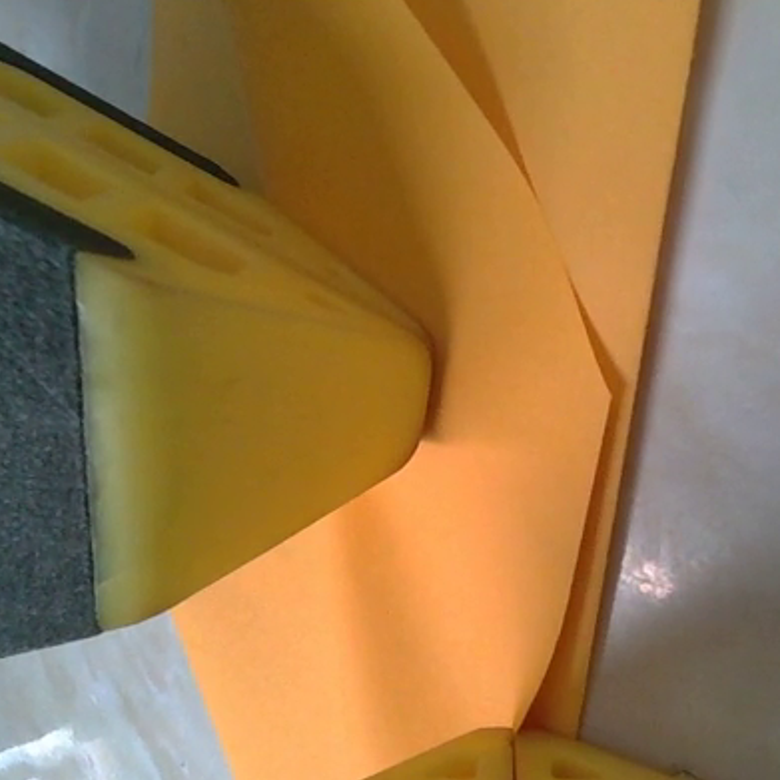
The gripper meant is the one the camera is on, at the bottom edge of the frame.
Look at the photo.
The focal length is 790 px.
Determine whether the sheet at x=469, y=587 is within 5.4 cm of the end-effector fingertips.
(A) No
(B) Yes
B
